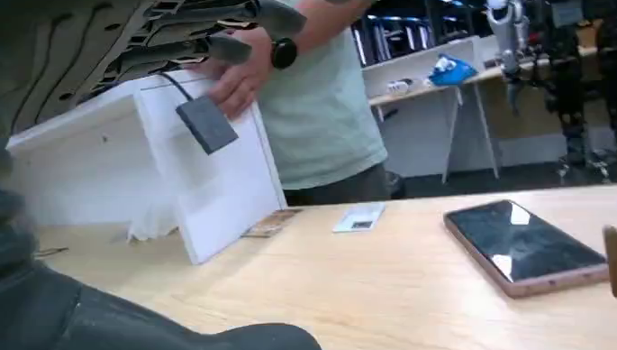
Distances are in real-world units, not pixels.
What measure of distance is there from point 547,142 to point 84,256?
2722 mm

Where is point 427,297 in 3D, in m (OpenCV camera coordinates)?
(0.093, 0.096, 0.312)

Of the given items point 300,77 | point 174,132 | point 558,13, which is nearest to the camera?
point 174,132

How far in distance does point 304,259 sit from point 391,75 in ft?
8.481

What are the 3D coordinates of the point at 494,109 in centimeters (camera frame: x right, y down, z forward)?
(123.2, -43.6, 264.2)

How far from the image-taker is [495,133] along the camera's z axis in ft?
8.849

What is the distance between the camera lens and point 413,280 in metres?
0.340

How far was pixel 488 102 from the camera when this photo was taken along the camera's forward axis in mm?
2636

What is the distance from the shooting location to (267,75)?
1.975ft

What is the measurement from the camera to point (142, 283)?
19.13 inches

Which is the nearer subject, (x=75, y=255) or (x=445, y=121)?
(x=75, y=255)

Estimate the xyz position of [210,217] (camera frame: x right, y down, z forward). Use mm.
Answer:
(-130, 56, 511)

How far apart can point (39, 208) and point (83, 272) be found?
727 mm

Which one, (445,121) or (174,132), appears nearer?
(174,132)

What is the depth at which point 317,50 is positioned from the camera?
2.207 ft

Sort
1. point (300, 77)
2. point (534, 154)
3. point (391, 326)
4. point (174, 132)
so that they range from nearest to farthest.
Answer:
point (391, 326) → point (174, 132) → point (300, 77) → point (534, 154)

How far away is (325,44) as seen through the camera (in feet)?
2.227

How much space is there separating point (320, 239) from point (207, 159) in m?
0.183

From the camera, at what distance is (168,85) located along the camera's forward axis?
1.551 ft

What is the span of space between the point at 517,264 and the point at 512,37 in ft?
5.986

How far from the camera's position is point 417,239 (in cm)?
41.6

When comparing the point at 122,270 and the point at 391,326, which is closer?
the point at 391,326

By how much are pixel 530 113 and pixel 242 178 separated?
8.270ft
